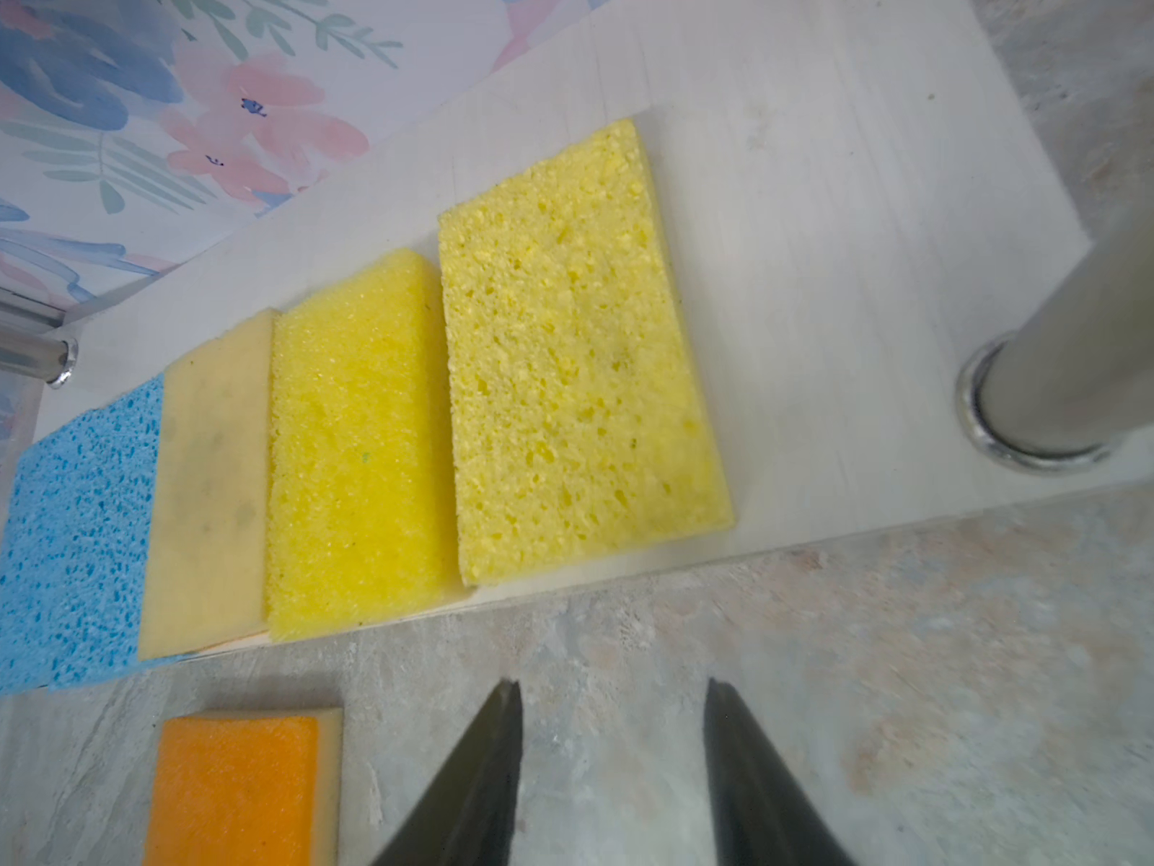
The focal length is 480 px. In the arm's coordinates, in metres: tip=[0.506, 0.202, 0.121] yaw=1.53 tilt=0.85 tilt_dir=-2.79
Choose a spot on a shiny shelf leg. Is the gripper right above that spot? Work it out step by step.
Shiny shelf leg: pixel (1126, 351)
Spot straight below the gripper: (711, 652)
Offset right in the image ≈ 0.084 m
Offset up in the image ≈ 0.050 m
Image right, in the arm's axes = (cos(yaw), sin(yaw)) = (cos(1.53), sin(1.53)) = (0.041, 0.999)
Image up, in the arm's axes = (-sin(yaw), cos(yaw)) = (-0.999, 0.041)
Move = offset right × image right + offset up × image up = 0.084 × (0.041, 0.999) + 0.050 × (-0.999, 0.041) = (-0.047, 0.086) m
Target = tip + move = (0.506, 0.202) + (-0.047, 0.086) = (0.459, 0.288) m
Distance to move = √((-0.047)² + 0.086²) = 0.098 m
Lined up (within 0.02 m)? 0.098 ≥ 0.02, so no
